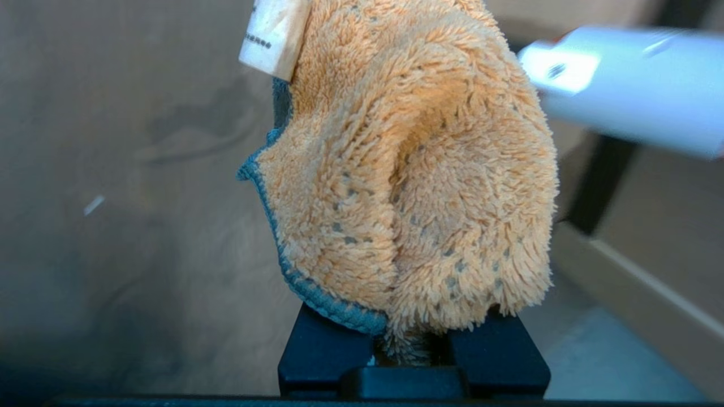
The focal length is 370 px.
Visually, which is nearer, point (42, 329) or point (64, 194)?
point (64, 194)

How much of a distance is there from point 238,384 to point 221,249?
23.3 cm

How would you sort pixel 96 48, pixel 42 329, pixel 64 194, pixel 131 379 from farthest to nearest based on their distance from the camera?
pixel 131 379
pixel 42 329
pixel 64 194
pixel 96 48

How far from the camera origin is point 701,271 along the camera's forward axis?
14.98 inches

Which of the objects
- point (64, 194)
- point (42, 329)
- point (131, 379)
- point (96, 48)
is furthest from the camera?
point (131, 379)

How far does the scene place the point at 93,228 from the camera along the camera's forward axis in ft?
1.141

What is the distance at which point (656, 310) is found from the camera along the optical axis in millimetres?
410

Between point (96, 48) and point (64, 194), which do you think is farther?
point (64, 194)

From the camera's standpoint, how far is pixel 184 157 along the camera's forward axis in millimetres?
347

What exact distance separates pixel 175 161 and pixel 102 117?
0.066m

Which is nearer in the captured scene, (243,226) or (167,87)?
(167,87)

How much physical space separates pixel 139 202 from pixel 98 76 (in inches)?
4.64

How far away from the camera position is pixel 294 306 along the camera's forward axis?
47.8cm

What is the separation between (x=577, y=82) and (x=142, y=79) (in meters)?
0.349

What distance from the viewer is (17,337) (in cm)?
37.2

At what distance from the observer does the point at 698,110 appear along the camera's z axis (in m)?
0.228

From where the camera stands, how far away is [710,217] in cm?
37.2

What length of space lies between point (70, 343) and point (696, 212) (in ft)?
2.279

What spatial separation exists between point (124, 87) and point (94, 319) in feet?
0.842

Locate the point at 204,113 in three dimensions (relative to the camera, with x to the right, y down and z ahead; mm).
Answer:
(-144, -80, 335)

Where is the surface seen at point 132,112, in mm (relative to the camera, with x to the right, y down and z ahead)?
(-199, -77, 315)

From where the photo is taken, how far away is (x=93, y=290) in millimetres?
376

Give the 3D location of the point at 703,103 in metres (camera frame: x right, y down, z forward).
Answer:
(0.216, -0.061, 0.226)
